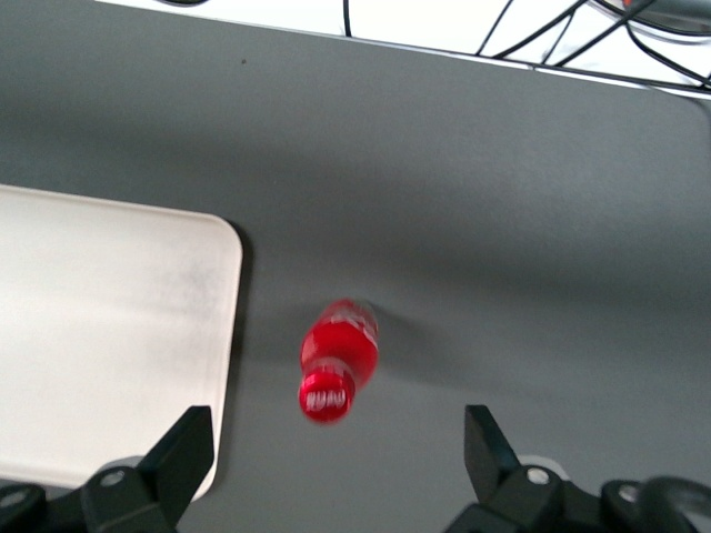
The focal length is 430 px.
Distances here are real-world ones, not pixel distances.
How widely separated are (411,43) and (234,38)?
0.520 feet

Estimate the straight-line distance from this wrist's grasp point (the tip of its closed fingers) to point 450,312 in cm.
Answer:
25.4

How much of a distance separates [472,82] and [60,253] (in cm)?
40.8

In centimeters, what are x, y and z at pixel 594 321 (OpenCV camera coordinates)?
(21.5, 5.0, 39.1)

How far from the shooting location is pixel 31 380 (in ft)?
1.31

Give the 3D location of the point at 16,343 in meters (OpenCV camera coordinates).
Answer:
(-0.322, 0.072, 0.396)

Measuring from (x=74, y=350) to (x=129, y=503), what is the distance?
37.8 centimetres

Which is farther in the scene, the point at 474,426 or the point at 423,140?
the point at 423,140

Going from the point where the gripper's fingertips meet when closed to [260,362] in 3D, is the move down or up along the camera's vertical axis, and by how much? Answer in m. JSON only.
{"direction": "down", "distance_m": 0.035}

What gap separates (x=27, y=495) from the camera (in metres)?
0.10

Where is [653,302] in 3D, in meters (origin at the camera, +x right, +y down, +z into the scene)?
(0.269, 0.033, 0.390)

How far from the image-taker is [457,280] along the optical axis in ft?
1.28

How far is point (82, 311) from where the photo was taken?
1.295ft

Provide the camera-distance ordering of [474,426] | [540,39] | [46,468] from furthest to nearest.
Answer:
[46,468] → [540,39] → [474,426]

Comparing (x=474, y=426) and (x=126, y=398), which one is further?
(x=126, y=398)

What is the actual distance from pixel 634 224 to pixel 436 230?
182mm

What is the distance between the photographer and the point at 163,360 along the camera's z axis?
0.40 meters

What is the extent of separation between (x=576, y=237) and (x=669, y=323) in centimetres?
11.9

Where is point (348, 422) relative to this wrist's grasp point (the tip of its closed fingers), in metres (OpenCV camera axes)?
(-0.002, 0.092, 0.243)

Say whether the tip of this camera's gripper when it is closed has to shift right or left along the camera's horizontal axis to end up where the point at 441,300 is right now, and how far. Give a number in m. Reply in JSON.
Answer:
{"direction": "right", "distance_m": 0.084}

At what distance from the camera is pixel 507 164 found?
0.39 m

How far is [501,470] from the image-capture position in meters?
0.10

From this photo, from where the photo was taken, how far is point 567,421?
0.40 meters

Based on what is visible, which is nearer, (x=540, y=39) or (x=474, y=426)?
(x=474, y=426)

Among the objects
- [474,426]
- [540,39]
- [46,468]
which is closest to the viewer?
[474,426]

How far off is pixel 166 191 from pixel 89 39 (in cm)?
15.3

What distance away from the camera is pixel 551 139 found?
383 mm
